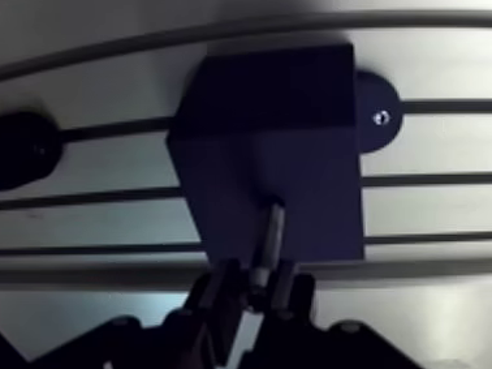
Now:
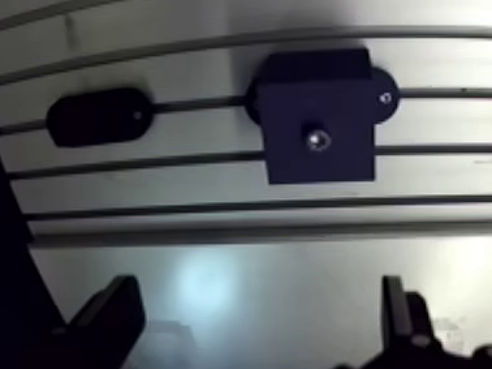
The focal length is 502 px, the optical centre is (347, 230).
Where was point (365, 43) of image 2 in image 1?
[348, 37]
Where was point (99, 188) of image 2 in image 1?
[22, 226]
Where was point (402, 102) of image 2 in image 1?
[407, 119]
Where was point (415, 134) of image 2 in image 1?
[425, 161]
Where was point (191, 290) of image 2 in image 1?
hidden
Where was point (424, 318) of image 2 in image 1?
moved
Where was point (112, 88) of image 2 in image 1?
[7, 113]
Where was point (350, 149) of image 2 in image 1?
[324, 222]
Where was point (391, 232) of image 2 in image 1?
[389, 277]
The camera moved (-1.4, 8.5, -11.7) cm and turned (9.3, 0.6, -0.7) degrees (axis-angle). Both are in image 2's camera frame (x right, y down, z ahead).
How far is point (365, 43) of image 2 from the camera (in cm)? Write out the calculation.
Same point in image 1: (348, 37)
Lens distortion: too large to triangulate
Depth: about 35.4 cm
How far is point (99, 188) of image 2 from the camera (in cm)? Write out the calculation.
Same point in image 1: (22, 226)
Lens distortion: too large to triangulate
Depth: about 42.7 cm
